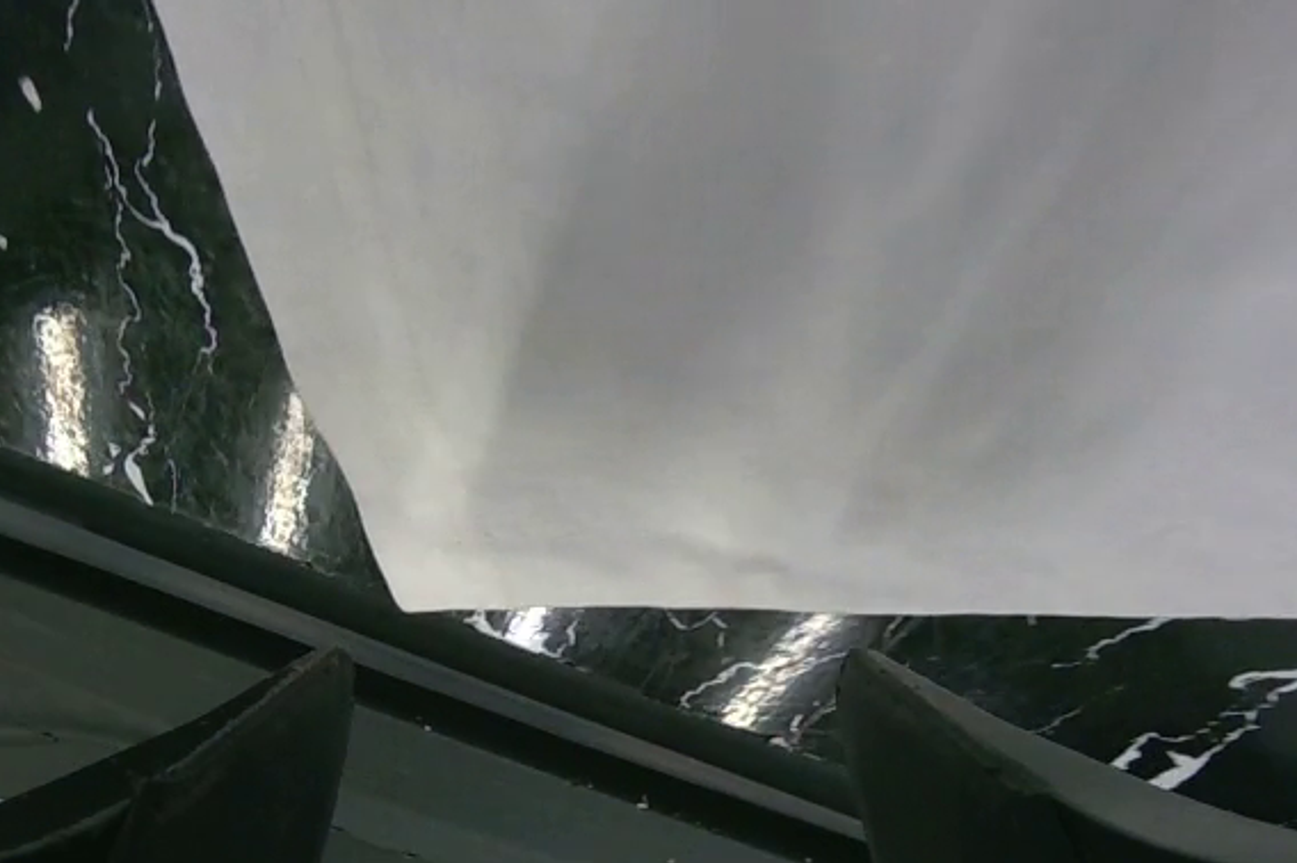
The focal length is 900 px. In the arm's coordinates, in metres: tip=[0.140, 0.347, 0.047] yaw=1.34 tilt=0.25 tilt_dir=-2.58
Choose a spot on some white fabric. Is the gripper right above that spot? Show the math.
White fabric: pixel (850, 307)
Spot straight below the gripper: (628, 531)
Error right in the image ≈ 0.035 m
Error up in the image ≈ 0.050 m
Image right, in the arm's axes = (cos(yaw), sin(yaw)) = (cos(1.34), sin(1.34)) = (0.229, 0.973)
Image up, in the arm's axes = (-sin(yaw), cos(yaw)) = (-0.973, 0.229)
Move = error right * image right + error up * image up = 0.035 * (0.229, 0.973) + 0.050 * (-0.973, 0.229) = (-0.041, 0.046) m
New position = tip + move = (0.140, 0.347) + (-0.041, 0.046) = (0.099, 0.393) m
Length of the move = sqrt((-0.041)^2 + 0.046^2) = 0.062 m
Lined up (within 0.02 m)? 0.062 >= 0.02, so no
